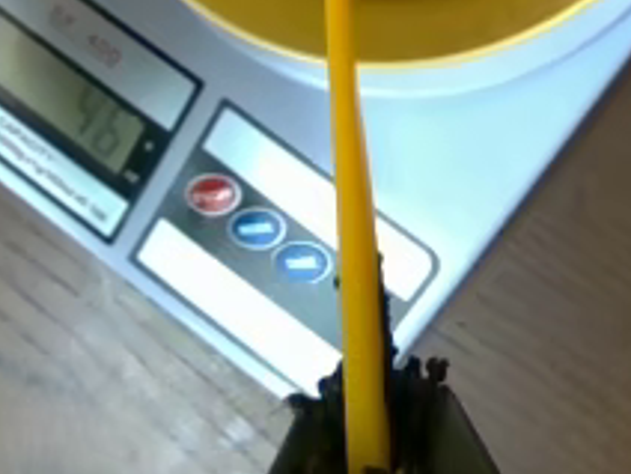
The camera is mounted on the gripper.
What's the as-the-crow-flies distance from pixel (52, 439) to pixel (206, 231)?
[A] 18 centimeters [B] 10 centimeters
B

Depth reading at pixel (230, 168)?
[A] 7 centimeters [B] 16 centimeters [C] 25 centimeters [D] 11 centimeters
C

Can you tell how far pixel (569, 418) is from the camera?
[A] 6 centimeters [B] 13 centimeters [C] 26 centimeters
C

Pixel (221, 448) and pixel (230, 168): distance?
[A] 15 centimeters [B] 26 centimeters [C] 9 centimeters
C

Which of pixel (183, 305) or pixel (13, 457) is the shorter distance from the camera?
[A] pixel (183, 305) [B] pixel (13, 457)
A

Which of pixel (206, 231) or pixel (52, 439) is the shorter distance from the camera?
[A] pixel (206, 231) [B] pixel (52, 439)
A

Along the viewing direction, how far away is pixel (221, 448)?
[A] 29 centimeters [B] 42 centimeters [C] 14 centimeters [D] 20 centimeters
A

